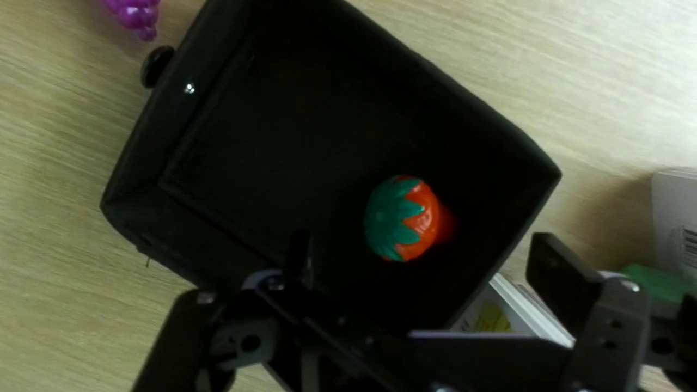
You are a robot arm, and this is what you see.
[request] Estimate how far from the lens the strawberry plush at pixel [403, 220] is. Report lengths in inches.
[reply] Close to 7.9 inches.
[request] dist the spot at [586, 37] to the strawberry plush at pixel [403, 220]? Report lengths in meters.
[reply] Around 0.154 meters.
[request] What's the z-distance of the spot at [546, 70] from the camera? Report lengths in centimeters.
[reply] 23.4 centimeters.
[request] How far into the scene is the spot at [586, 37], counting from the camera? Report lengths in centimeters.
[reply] Around 23.0 centimeters.
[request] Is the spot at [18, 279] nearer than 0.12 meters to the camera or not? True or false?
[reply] false
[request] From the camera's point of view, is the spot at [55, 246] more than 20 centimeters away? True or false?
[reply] true
